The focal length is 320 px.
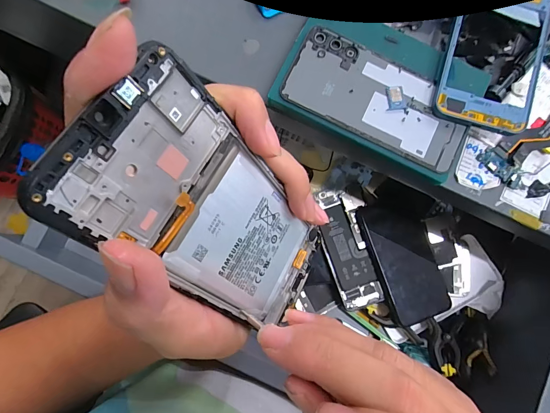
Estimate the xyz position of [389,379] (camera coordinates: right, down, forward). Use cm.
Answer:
(4.2, 6.4, 11.7)

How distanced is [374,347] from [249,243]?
0.243 ft

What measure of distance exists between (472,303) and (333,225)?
0.206m

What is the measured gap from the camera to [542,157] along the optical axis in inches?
11.27

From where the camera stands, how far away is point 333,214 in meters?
0.411

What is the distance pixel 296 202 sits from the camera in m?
0.174

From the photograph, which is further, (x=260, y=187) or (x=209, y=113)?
(x=260, y=187)

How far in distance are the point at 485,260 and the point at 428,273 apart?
8.4 cm

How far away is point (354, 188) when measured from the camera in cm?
41.6

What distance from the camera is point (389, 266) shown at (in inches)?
15.57

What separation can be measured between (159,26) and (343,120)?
7.31 inches

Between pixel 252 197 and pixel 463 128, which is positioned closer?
pixel 252 197

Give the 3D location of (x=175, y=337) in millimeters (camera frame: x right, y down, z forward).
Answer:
(-41, 55, 132)

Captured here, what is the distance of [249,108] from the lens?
0.450 feet

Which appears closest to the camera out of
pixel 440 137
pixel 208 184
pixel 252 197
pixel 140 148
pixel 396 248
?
pixel 140 148

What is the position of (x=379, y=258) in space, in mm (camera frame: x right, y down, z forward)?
(132, 65, 398)

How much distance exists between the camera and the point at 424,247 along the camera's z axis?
411 mm

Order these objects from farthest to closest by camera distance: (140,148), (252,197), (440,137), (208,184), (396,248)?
(396,248)
(440,137)
(252,197)
(208,184)
(140,148)

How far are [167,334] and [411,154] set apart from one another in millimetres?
230

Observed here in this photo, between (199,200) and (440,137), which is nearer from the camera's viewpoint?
(199,200)

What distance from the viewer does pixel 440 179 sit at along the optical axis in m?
0.266

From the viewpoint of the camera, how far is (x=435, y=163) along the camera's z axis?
26.4 cm

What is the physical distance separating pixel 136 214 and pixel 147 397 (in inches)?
7.70
